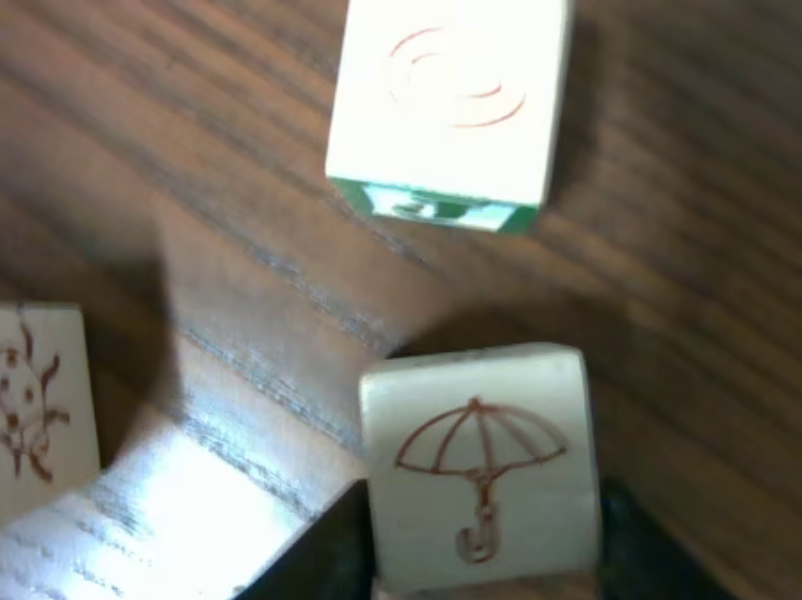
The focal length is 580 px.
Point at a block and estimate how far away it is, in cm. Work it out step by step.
Location: (476, 415)
Edges: (468, 353), (494, 579)
Apparent span = sqrt((494 - 468)^2 + (579 - 353)^2) = 227 px
Real span ≈ 3.3 cm
Distance from the camera = focal length * real span / apparent span = 580 * 3.3 / 227 = 8.4 cm
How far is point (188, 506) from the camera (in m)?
0.104
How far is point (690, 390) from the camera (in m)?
0.110
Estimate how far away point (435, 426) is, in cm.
8.3
